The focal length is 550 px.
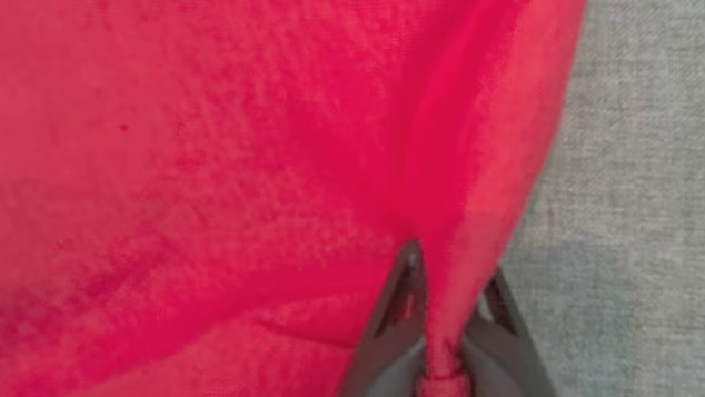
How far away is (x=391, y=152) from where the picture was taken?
0.353 feet

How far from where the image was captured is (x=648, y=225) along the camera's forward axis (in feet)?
0.331

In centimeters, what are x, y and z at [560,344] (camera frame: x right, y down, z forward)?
(4.0, 2.8, 10.2)

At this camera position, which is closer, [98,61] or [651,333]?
[651,333]

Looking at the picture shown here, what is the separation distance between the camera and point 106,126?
0.124m

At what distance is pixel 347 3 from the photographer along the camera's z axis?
116 mm

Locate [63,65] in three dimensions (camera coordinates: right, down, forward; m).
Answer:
(-0.063, -0.029, 0.129)

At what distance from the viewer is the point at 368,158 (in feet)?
0.362

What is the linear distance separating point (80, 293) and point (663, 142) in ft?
0.404

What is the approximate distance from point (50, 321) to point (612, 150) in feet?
0.397

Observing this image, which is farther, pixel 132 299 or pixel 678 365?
pixel 132 299

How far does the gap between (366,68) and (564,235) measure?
0.171 feet

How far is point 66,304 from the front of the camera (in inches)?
4.77

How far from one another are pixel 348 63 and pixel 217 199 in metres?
0.039

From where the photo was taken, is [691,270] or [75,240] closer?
[691,270]

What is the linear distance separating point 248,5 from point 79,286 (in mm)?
69

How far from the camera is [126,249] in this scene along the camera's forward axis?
0.392ft

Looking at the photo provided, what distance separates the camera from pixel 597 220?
0.338 ft

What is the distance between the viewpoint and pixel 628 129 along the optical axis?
104 millimetres

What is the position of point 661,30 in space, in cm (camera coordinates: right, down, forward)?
(6.3, -3.4, 10.5)

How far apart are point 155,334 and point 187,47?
0.061 metres
